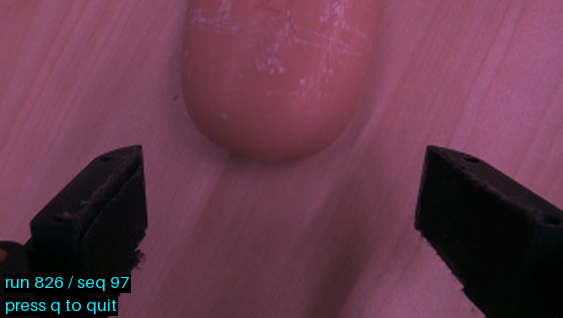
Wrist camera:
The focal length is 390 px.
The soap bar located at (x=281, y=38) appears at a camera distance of 4.2 inches.
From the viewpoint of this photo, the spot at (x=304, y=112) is 4.3 inches away.
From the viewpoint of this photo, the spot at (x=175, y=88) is 5.3 inches away.
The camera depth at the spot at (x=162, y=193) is 5.2 inches.
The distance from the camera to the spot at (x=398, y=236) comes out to 5.2 inches.
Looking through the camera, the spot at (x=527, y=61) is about 5.4 inches away.
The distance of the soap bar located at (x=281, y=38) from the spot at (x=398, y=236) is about 2.9 inches.
